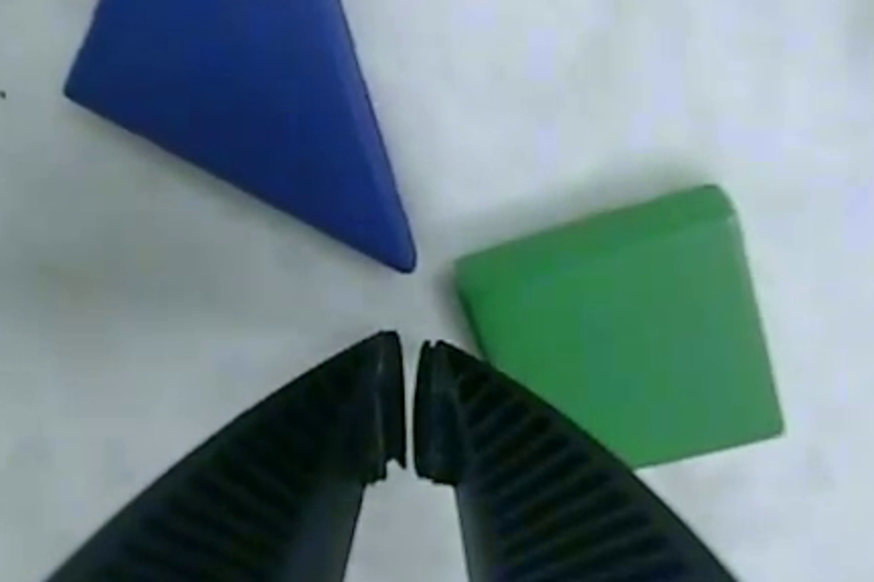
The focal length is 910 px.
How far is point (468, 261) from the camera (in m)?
0.120
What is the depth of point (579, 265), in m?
0.113
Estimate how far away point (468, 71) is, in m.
0.112
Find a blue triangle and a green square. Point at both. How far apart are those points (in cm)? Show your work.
Blue triangle: pixel (235, 41), depth ≈ 10.4 cm
Green square: pixel (628, 326), depth ≈ 11.5 cm
Gap across the image ≈ 5.8 cm
Depth gap = 11.5 - 10.4 = 1.1 cm
Distance = √(gap across the image² + depth gap²) = √(5.8² + 1.1²) = 5.9 cm
